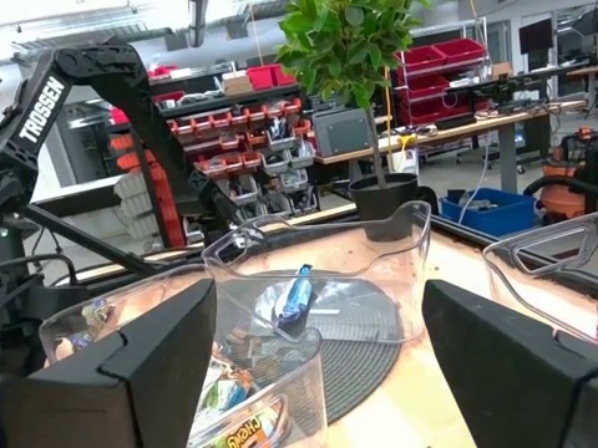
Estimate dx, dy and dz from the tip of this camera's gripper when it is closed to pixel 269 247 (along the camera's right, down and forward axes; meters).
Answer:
(-0.064, 0.026, 0.675)

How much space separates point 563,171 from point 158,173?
2.676 metres

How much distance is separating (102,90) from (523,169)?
12.635 feet

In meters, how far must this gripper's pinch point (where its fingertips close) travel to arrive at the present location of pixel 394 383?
0.297

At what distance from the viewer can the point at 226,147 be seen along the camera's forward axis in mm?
2364

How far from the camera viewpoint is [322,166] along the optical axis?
253.0cm

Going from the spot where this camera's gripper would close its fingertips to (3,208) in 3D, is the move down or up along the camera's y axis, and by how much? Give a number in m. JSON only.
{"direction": "up", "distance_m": 0.036}

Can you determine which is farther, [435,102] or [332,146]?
[435,102]

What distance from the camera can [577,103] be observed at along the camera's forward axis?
294.8 cm

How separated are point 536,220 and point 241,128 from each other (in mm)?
2116

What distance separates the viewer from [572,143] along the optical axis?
8.690 feet

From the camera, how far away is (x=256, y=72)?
229.2 cm

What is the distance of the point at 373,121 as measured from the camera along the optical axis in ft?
2.176

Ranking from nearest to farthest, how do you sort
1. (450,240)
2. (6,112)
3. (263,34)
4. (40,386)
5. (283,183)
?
(40,386) → (6,112) → (450,240) → (283,183) → (263,34)

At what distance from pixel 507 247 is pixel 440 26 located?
563.1 centimetres

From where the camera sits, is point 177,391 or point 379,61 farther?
point 379,61

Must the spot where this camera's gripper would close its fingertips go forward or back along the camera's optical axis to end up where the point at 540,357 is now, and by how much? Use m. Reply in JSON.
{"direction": "back", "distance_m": 0.043}

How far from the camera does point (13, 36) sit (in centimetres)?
437.2

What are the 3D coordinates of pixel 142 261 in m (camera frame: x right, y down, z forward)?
(-0.289, 0.070, 0.729)

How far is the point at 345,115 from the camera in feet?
8.000

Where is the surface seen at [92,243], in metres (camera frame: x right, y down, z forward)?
(-0.368, 0.035, 0.699)

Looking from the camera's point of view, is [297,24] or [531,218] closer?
[297,24]

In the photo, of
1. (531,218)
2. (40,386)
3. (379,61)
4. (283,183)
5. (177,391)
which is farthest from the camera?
(531,218)

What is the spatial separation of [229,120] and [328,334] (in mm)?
2047

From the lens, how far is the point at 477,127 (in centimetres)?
261.7

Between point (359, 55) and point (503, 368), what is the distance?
1.862 feet

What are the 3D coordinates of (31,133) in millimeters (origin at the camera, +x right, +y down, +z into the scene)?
(-306, -103, 444)
